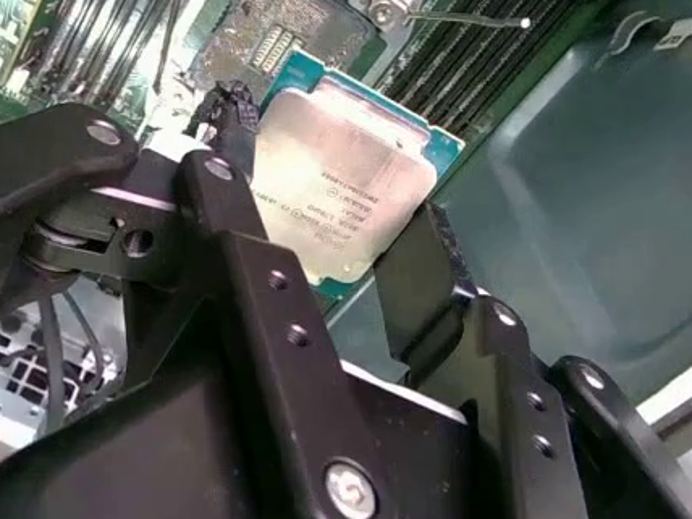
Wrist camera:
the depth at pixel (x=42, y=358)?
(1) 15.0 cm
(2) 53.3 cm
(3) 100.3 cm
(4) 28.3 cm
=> 4
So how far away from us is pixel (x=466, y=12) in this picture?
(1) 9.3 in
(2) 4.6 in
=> 1
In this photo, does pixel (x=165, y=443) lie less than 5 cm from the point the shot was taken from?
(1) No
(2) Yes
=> 1
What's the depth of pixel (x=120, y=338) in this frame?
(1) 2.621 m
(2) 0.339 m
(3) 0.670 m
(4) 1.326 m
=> 2
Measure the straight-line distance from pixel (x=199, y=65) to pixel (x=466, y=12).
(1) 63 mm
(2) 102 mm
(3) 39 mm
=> 2
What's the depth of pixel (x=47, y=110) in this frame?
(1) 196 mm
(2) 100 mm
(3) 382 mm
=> 2
